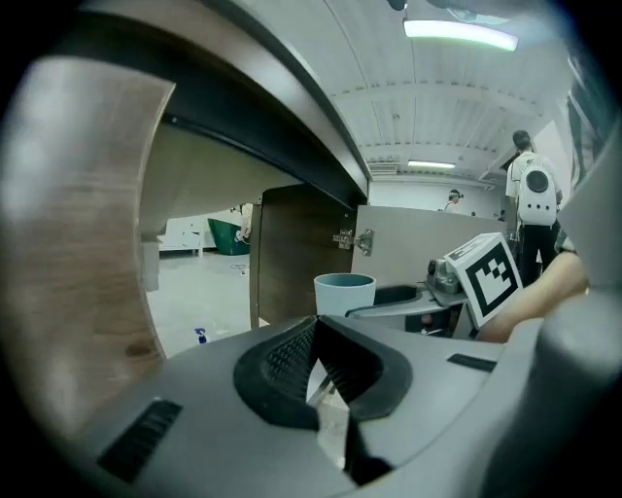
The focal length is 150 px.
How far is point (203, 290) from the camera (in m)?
1.144
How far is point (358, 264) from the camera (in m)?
0.348
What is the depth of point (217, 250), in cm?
283.8
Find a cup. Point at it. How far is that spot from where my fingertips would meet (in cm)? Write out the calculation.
Where the fingertips would meet: pixel (324, 313), depth ≈ 11.0 cm
Cup: pixel (340, 293), depth ≈ 16.0 cm
Ahead = object depth - fingertip depth = 16.0 - 11.0 = 5.0 cm
Right of the fingertips ≈ 2.2 cm
Down from the fingertips ≈ 0.0 cm
Distance = √(ahead² + right² + down²) = √(5.0² + 2.2² + 0.0²) = 5.5 cm
